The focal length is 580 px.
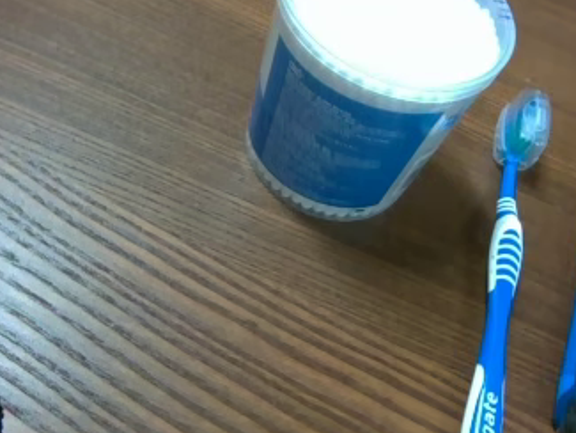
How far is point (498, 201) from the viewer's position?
255 millimetres

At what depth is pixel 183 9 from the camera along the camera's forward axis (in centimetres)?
28.5

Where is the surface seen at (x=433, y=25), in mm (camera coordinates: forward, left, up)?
(191, -48, 63)

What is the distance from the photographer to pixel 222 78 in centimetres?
26.7

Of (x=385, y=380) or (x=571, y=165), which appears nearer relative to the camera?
(x=385, y=380)

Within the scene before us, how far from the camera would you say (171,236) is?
219 mm

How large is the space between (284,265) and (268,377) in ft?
0.145

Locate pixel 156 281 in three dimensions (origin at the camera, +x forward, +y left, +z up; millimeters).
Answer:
(208, 48, -23)

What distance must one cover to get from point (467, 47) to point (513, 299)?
0.101 metres

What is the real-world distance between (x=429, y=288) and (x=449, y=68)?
0.297 ft

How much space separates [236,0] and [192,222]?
13.5 cm

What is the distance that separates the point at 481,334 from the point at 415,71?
0.109 metres

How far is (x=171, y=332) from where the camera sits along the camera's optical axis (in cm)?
20.0

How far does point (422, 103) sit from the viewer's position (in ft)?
0.580

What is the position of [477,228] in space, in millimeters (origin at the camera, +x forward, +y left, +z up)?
(253, -83, -5)

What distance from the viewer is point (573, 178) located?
28.2cm

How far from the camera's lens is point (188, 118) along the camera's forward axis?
251 millimetres

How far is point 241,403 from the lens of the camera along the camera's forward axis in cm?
19.3

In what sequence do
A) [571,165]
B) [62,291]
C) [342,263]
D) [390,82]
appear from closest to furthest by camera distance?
[390,82] < [62,291] < [342,263] < [571,165]

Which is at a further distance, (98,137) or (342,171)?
(98,137)

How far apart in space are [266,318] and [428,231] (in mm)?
82

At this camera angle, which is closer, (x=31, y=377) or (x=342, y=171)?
(x=31, y=377)

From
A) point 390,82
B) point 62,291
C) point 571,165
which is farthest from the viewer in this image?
point 571,165
